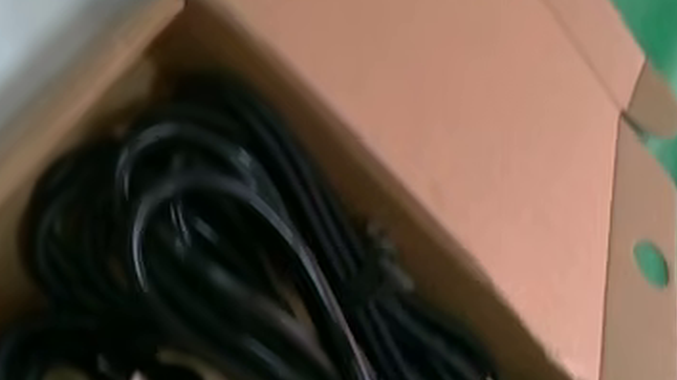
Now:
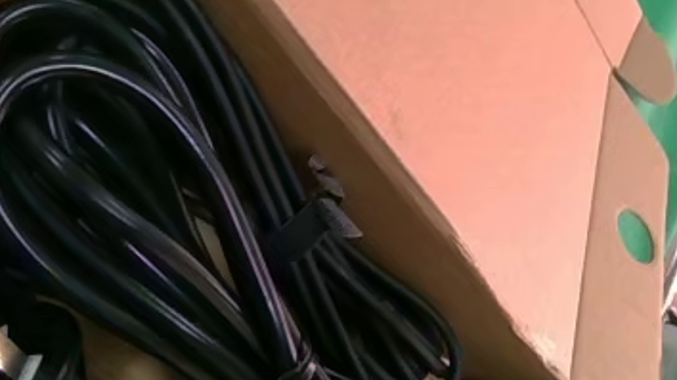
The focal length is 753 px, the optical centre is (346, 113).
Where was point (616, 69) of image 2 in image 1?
[624, 111]
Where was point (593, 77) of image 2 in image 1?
[603, 124]
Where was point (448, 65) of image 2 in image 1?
[475, 136]
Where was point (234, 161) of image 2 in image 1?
[308, 234]
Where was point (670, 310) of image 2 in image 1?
out of view
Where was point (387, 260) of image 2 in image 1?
[436, 303]
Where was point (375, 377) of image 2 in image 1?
out of view
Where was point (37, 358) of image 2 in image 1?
out of view
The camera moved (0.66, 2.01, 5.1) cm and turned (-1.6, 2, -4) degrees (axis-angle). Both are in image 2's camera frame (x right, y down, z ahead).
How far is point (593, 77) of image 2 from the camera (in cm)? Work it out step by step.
Match in image 1: (603, 124)
Lens distortion: small
With the camera's turn undone = (603, 124) rotated by (1.6, -2, 4) degrees = (573, 120)
Shift in y = 120 - 77 = 43 px
Pixels from centre = 120 - 113 = 7 px
Depth = (focal length * move down - pixels from centre * move ahead) / shift = (753 * 2.01 - 7 * 5.1) / 43 = (1513.53 - 35.7) / 43 = 1477.83 / 43 = 34.4 cm
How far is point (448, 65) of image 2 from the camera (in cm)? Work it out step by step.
Match in image 1: (475, 136)
Lens distortion: small
With the camera's turn undone = (475, 136) rotated by (1.6, -2, 4) degrees = (447, 123)
Shift in y = 123 - 65 = 58 px
Pixels from centre = 123 - 113 = 10 px
Depth = (focal length * move down - pixels from centre * move ahead) / shift = (753 * 2.01 - 10 * 5.1) / 58 = (1513.53 - 51) / 58 = 1462.53 / 58 = 25.2 cm
